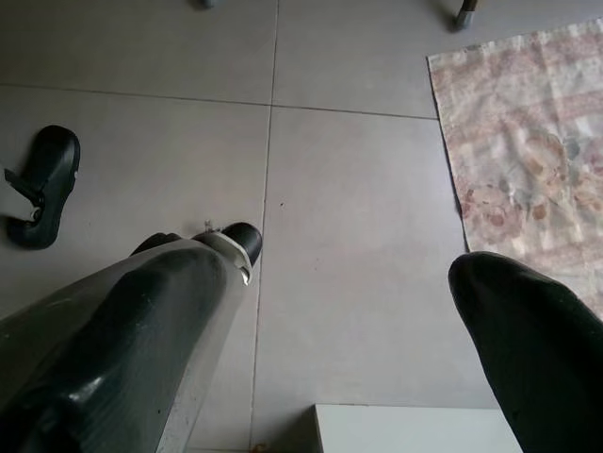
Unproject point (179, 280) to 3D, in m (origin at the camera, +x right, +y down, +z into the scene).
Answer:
(-0.026, 0.012, 0.080)

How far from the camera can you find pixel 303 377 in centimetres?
65.7

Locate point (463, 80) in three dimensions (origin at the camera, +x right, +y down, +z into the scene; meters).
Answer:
(0.287, -0.254, 0.672)

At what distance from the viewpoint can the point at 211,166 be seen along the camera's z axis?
64.4 cm

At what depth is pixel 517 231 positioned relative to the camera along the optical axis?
26.63 inches

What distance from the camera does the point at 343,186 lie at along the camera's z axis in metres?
0.66

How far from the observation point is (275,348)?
653 millimetres

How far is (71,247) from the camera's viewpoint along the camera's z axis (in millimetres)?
633

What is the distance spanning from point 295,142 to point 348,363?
0.39 m

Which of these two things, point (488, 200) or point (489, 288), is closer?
point (489, 288)

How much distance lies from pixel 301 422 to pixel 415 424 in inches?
7.52

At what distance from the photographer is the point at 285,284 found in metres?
0.65

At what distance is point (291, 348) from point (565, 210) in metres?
0.55

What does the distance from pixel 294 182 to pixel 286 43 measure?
23.8 centimetres

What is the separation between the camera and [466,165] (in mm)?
674

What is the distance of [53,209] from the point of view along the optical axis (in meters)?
0.61

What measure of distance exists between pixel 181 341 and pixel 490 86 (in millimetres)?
745

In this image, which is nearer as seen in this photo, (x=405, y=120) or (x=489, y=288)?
(x=489, y=288)

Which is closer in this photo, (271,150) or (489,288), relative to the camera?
(489,288)

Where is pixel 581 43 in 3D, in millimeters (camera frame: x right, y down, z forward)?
(503, -323, 681)

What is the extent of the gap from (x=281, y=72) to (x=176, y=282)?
0.63m
